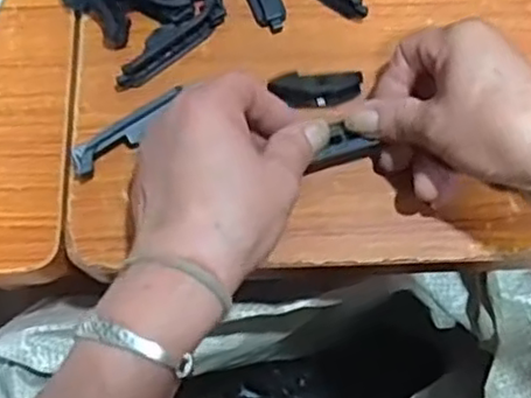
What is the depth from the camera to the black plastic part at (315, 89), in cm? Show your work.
Edge pixels: (267, 88), (362, 86)
Real size parallel to the image plane ≈ 5.3 cm
Size in the image = √((362 − 267)² + (88 − 86)²) = 95 px
Focal length ≈ 730 px
Distance = focal length × real size / size in the image = 730 × 5.3 / 95 = 40.7 cm
